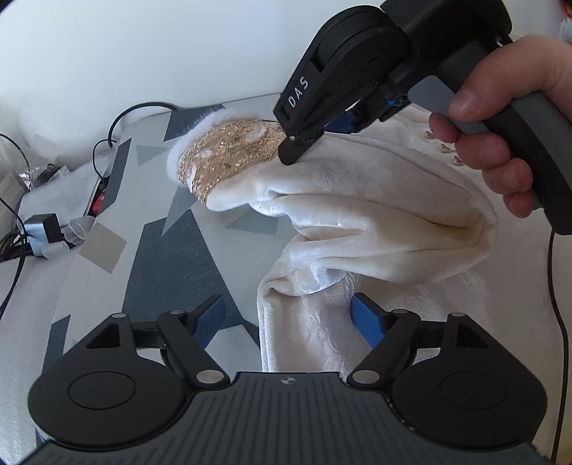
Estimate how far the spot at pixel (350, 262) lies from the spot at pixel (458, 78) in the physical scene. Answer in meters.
~0.114 m
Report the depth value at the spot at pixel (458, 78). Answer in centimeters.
~8.6 cm
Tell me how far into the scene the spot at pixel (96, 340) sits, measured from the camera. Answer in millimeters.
~71 mm
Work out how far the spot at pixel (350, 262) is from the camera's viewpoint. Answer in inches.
~5.9 in
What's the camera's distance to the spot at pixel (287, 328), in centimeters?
~14.6 cm
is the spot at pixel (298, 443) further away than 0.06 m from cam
no
